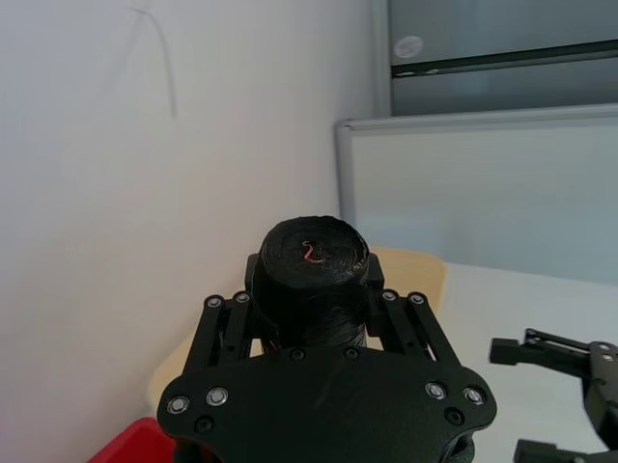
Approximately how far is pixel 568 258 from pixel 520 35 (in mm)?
598

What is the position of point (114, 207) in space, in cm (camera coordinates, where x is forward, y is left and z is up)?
(36.6, 19.0, 1.7)

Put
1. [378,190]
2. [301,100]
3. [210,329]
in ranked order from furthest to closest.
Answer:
[378,190] > [301,100] > [210,329]

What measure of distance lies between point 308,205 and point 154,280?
1.187ft

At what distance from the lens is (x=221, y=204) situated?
50.4cm

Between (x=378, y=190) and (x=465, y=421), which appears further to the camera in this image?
(x=378, y=190)

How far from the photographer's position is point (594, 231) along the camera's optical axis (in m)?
0.72

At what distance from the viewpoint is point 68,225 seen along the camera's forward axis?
32.8 centimetres

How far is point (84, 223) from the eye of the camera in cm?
34.1

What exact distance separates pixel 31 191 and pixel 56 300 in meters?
0.10

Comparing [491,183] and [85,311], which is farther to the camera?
[491,183]

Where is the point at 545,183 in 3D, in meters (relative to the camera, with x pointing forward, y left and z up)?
(0.731, -0.454, 0.081)

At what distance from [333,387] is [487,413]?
0.05 metres

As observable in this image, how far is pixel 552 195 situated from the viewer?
732 millimetres

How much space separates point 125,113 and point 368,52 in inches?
28.39

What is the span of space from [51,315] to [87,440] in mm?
133

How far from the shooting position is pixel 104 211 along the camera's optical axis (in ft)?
1.17

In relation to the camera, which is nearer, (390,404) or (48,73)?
(390,404)

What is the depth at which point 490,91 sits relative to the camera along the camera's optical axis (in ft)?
3.41

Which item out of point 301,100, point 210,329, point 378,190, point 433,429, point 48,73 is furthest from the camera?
point 378,190

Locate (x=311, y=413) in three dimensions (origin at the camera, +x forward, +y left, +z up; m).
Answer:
(0.113, 0.000, -0.056)

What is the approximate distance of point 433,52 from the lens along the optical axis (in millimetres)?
1059

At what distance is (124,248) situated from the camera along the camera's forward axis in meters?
0.38
